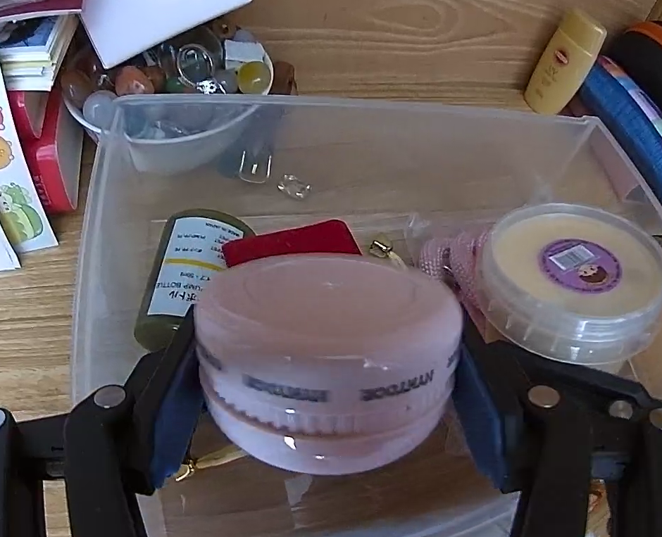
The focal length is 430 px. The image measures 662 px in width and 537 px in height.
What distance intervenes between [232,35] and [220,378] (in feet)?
0.618

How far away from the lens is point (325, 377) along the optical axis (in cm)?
6.9

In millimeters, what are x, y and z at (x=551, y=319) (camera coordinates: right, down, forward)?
(62, 16, 110)

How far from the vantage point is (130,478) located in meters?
0.065

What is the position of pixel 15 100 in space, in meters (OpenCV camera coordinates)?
(-0.117, -0.057, 0.119)

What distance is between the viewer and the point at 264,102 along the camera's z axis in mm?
160

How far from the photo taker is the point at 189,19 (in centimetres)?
15.2

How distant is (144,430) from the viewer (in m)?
0.070

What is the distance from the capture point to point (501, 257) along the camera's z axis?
131 millimetres

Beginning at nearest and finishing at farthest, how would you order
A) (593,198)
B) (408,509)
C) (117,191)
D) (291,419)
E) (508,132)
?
(291,419) < (117,191) < (408,509) < (508,132) < (593,198)

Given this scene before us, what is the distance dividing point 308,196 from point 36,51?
0.151 meters

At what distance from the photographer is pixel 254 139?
17.9cm

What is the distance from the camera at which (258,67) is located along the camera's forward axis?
196 mm

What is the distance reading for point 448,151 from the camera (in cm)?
20.6

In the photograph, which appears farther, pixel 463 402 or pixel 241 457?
pixel 241 457

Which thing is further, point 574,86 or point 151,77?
point 574,86

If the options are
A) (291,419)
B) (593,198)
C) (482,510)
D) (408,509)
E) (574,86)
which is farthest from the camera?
(574,86)

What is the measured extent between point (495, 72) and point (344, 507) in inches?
14.04

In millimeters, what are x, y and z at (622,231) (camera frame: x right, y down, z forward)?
(109, -10, 135)

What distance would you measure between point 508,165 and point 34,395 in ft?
0.870

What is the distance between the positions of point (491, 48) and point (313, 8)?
6.59 inches

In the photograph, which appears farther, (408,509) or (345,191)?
(345,191)

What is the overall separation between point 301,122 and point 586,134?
17.1cm
